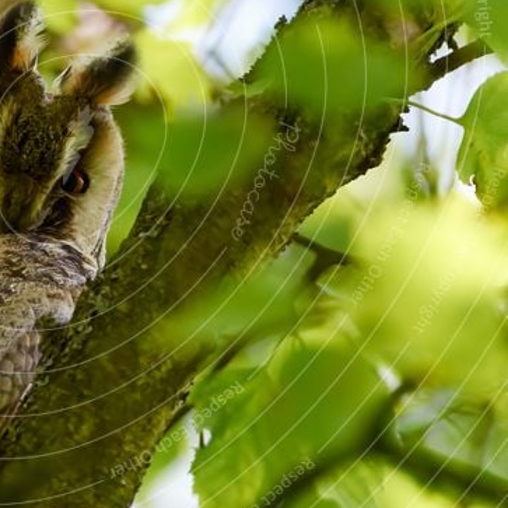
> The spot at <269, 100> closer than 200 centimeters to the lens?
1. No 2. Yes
2
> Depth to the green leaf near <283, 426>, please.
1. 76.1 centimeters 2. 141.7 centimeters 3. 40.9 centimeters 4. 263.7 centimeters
1
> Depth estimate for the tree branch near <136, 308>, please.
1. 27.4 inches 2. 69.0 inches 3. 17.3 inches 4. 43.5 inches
1
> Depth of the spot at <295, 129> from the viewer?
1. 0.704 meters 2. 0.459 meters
1
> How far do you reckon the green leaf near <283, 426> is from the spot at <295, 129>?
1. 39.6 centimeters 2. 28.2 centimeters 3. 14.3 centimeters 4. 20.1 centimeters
3
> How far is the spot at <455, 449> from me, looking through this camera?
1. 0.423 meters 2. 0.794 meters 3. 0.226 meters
2
